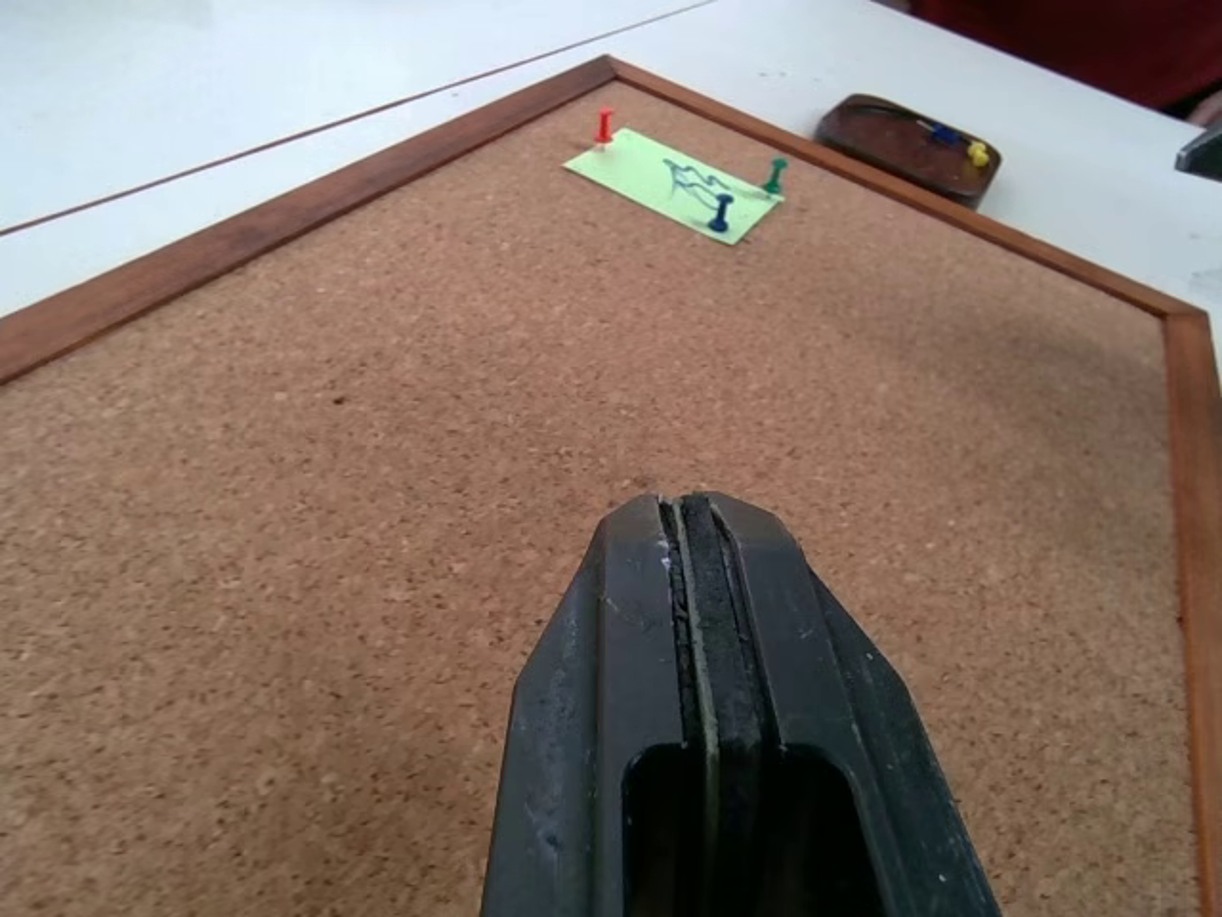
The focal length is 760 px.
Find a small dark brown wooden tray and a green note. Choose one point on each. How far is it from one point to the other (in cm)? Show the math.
Small dark brown wooden tray: at (871, 128), depth ≈ 37.4 cm
Green note: at (652, 172), depth ≈ 28.7 cm
Difference across the image ≈ 12.8 cm
Depth difference = 37.4 - 28.7 = 8.7 cm
Distance = sqrt(difference across the image^2 + depth difference^2) = sqrt(12.8^2 + 8.7^2) = 15.5 cm
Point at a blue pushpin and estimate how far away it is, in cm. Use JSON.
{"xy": [718, 224], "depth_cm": 26.7}
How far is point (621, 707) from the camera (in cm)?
6.1
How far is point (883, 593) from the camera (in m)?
0.170
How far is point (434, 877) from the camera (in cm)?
11.3
